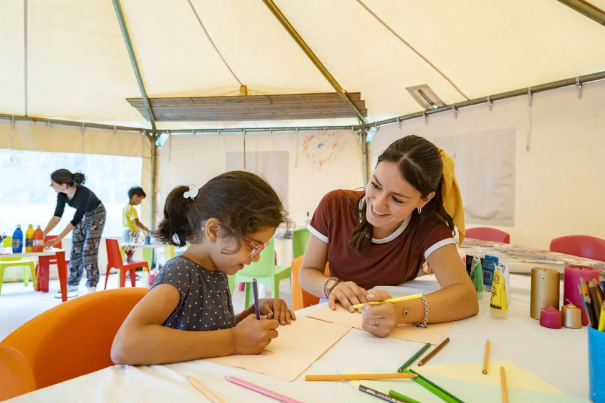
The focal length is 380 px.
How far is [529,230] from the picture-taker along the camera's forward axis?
307cm

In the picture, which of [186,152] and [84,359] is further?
[186,152]

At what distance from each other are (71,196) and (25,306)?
1.09m

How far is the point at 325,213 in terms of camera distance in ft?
4.90

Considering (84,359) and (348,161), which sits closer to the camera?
(84,359)

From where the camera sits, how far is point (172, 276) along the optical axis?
863 mm

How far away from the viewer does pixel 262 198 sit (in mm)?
1014

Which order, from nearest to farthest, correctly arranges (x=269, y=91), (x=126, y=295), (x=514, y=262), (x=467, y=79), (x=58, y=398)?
(x=58, y=398)
(x=126, y=295)
(x=514, y=262)
(x=467, y=79)
(x=269, y=91)

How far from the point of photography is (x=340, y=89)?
4.24 metres

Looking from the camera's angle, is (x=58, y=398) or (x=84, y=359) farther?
(x=84, y=359)

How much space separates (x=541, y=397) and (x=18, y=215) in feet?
18.1

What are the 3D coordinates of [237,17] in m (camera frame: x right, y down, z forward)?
(-0.60, -1.71, 3.59)

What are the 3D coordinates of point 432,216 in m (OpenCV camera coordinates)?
(0.46, 0.05, 1.35)

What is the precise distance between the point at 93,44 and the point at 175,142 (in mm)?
1587

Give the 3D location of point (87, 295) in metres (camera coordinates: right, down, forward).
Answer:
(-0.52, 0.23, 0.93)

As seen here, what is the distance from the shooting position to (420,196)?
4.19 feet

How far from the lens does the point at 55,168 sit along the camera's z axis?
4.80 meters

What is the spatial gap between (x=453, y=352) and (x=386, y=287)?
1.95ft

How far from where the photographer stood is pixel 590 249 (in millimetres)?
2379

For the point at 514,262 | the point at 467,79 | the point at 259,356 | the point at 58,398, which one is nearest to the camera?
the point at 58,398

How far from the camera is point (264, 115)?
4766mm

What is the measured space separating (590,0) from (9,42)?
4552 mm

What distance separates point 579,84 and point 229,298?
290 centimetres
